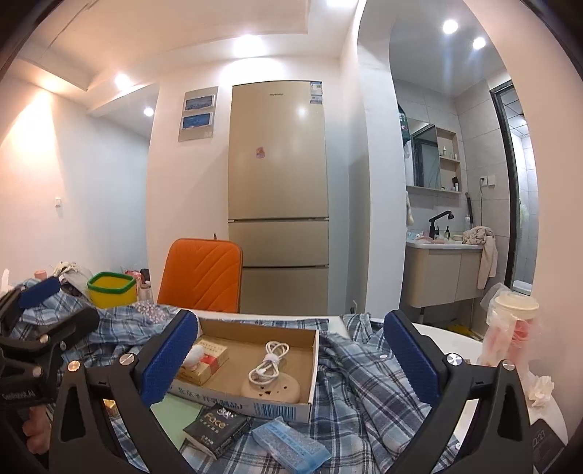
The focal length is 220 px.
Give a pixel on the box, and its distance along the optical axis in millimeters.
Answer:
(254, 403), 208 millimeters

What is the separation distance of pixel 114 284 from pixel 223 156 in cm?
136.0

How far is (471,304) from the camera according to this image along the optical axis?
148.9 cm

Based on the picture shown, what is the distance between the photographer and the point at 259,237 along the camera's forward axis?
1142 mm

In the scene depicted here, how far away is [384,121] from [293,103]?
560mm

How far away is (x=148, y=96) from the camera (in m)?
1.696

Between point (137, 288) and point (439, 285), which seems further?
point (137, 288)

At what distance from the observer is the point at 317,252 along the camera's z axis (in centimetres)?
115.0

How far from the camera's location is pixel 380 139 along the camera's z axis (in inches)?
45.22

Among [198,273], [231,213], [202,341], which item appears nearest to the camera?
[202,341]

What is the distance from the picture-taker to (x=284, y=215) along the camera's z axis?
112.8cm

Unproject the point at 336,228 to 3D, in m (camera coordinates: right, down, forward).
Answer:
(0.337, -0.132, 1.661)

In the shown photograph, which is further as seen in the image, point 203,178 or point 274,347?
point 203,178

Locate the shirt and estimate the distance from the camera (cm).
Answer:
(360, 386), 23.8 cm

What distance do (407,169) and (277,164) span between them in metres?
1.136

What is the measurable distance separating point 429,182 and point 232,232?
62.59 inches

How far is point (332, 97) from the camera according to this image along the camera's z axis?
1530 mm

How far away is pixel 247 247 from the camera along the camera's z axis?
45.25 inches

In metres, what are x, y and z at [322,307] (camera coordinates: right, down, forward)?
(0.169, 0.334, 1.187)
